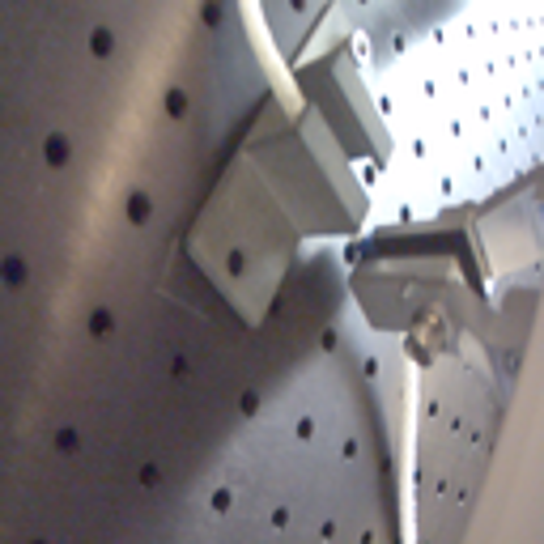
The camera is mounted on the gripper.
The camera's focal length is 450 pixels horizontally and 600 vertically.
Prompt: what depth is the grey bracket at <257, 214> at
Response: 12.9 centimetres

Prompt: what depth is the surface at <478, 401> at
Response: 21.8 centimetres

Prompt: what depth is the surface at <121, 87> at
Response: 10.7 centimetres

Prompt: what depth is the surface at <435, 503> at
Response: 19.8 centimetres

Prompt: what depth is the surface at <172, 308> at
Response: 11.8 centimetres

